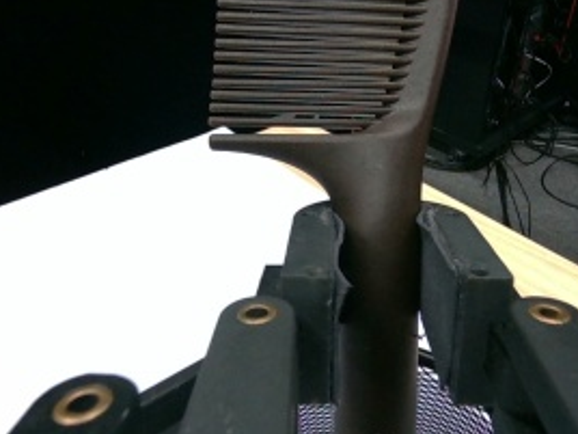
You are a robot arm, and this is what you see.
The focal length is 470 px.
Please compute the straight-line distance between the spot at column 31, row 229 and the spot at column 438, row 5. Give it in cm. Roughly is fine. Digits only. 36
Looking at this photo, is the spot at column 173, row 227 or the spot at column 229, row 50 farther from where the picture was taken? spot at column 173, row 227
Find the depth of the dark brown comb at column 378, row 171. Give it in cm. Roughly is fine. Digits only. 9
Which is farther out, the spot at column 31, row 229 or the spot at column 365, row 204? spot at column 31, row 229
